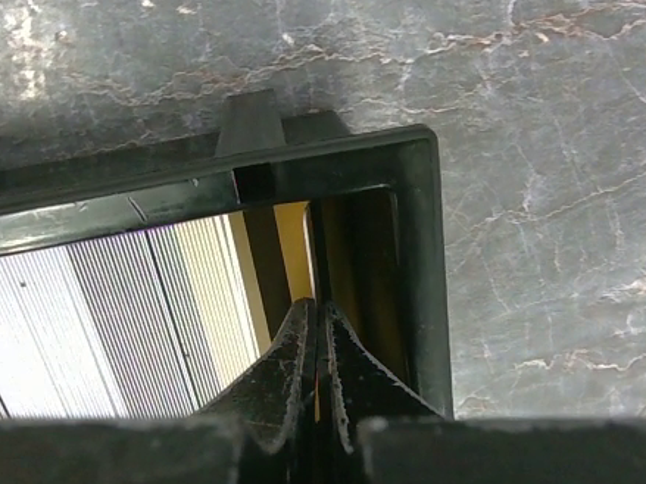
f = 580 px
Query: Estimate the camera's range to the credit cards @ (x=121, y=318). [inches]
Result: 5.8in
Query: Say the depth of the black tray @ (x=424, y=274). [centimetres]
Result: 12.1cm
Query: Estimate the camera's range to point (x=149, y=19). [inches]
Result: 6.5in
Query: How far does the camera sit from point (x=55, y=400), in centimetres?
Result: 15.4cm
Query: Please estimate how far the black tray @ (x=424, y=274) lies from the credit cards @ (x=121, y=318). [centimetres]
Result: 7.8cm
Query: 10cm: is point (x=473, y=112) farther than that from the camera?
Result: yes
